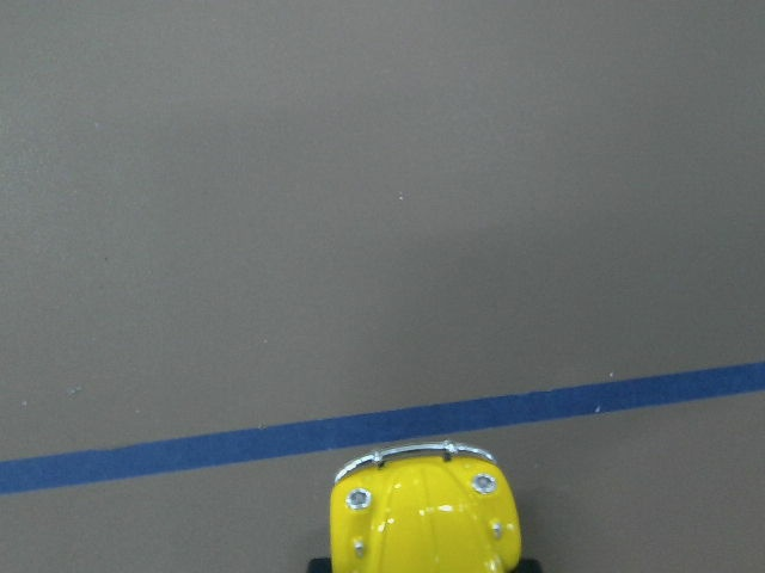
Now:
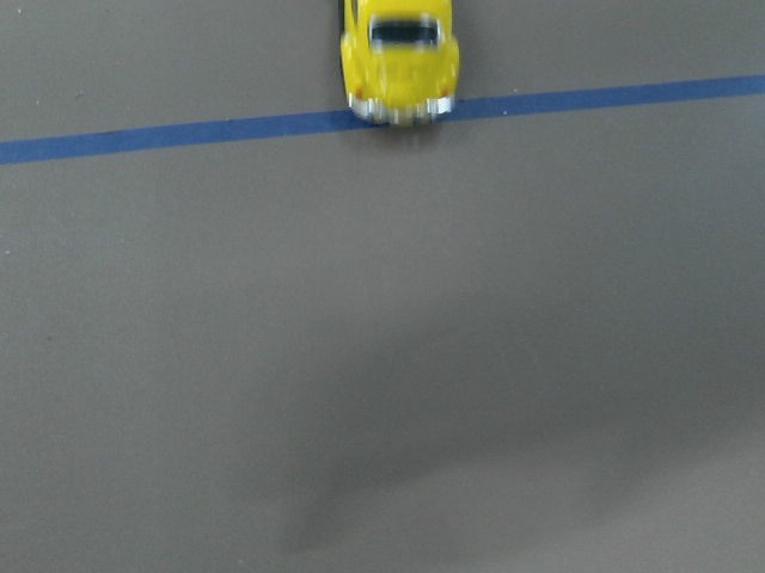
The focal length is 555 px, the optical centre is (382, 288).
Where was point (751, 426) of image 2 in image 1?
out of view
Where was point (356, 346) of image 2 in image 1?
out of view
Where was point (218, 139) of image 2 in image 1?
[248, 456]
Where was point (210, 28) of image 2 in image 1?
[238, 286]
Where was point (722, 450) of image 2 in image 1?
out of view
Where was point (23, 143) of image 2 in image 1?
[7, 466]
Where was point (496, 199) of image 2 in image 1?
[585, 537]
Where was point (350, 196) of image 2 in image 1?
hidden
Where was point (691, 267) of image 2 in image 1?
out of view
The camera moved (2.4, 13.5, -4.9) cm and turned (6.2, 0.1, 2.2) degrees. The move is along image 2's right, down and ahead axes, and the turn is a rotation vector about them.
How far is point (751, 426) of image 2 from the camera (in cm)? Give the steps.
Same point in image 1: out of view, so can't triangulate
Estimated depth ≈ 20.0 cm
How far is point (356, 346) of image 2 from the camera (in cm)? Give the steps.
Same point in image 1: out of view, so can't triangulate
Estimated depth ≈ 19.7 cm
